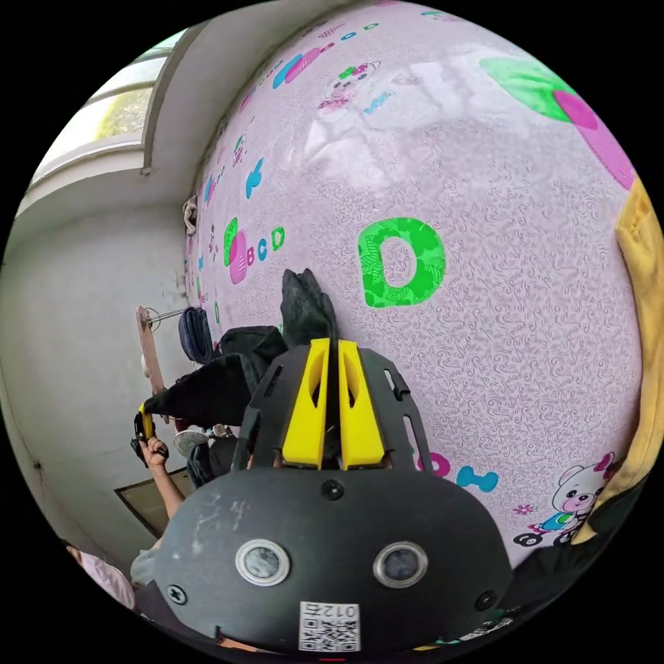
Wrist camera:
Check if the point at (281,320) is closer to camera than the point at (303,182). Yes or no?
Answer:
No
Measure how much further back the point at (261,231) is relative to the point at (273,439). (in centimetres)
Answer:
29 cm
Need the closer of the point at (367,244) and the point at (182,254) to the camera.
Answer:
The point at (367,244)
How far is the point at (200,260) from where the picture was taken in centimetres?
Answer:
87 cm
